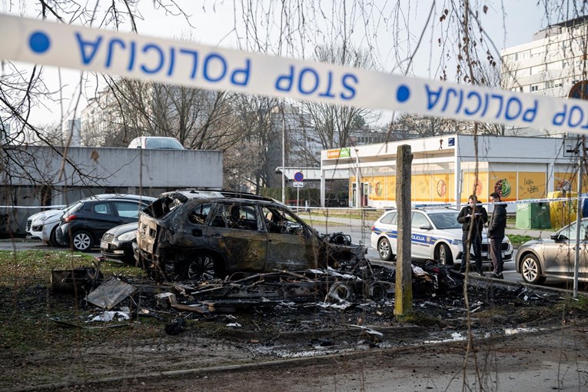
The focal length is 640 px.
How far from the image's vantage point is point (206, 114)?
37.4m

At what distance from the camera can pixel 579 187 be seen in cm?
436

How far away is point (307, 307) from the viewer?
9516mm

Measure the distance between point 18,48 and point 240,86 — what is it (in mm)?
828

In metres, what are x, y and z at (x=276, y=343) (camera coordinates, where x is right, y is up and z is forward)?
(-0.21, -1.79, 7.74)

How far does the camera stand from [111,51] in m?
2.36

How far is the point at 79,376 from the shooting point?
602 cm

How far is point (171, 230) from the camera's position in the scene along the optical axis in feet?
34.9

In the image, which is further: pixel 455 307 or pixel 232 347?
pixel 455 307

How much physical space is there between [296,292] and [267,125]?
5215mm

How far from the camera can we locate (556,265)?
12.9m

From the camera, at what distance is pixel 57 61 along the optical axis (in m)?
2.27

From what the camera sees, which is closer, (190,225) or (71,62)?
(71,62)

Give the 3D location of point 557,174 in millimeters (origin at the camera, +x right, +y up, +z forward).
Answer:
(1851, 148, 4469)

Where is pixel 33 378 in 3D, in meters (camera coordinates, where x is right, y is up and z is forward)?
(-2.43, -1.70, 5.94)

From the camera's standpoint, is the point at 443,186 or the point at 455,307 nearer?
the point at 455,307

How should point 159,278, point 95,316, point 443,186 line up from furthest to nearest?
point 443,186 → point 159,278 → point 95,316

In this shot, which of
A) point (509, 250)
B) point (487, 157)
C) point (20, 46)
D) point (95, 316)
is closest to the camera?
point (20, 46)

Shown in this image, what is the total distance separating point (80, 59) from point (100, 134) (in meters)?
18.2

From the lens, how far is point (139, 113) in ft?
28.2

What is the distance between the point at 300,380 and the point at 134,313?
333cm

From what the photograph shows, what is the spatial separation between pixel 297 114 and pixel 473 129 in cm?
118

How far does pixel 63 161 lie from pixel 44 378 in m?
3.74
